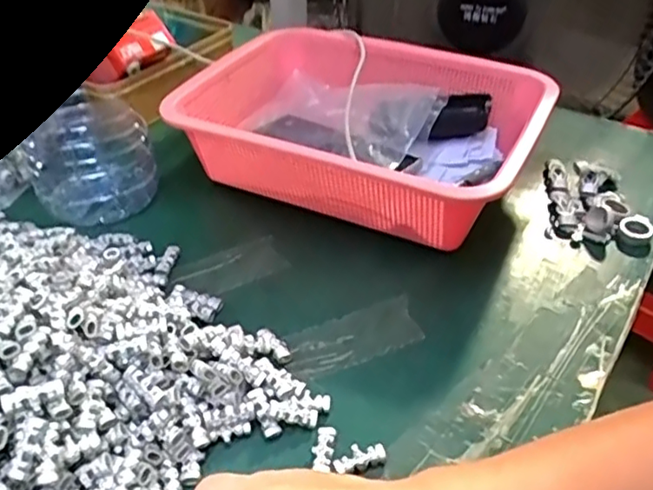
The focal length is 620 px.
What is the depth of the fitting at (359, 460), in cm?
35.3
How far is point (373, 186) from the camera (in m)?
0.517
